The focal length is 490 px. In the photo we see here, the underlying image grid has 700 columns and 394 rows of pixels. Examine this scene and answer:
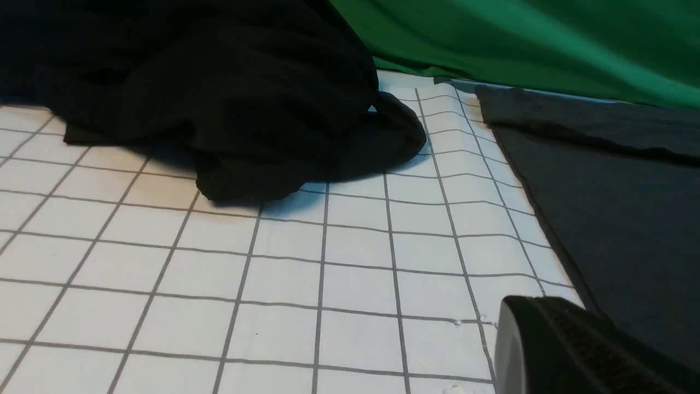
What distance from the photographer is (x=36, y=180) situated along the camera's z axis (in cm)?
35.8

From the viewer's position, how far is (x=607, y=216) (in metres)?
0.408

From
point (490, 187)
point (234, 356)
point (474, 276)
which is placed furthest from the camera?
point (490, 187)

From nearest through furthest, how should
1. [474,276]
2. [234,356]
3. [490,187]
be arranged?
[234,356]
[474,276]
[490,187]

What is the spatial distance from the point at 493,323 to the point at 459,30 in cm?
39.9

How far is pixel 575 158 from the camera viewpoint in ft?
1.576

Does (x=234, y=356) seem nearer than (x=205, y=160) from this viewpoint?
Yes

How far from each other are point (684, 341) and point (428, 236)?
0.171 m

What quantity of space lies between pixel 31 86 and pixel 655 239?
0.533 m

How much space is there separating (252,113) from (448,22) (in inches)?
13.35

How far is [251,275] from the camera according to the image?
0.307m

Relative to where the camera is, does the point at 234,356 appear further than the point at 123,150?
No

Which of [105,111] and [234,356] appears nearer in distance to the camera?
[234,356]

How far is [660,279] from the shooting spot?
0.352 meters

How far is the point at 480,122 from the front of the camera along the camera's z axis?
0.529m

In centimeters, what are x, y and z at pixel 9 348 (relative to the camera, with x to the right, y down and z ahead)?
(-17.0, 7.2, 24.5)

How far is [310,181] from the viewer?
0.399 metres

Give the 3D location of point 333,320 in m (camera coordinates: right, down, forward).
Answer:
(-0.011, 0.068, 0.286)

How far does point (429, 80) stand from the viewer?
604 mm

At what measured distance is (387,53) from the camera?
60.0 centimetres

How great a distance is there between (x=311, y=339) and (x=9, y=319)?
158mm

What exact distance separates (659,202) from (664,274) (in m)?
0.102

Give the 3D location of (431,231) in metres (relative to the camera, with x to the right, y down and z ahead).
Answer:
(0.059, 0.021, 0.365)
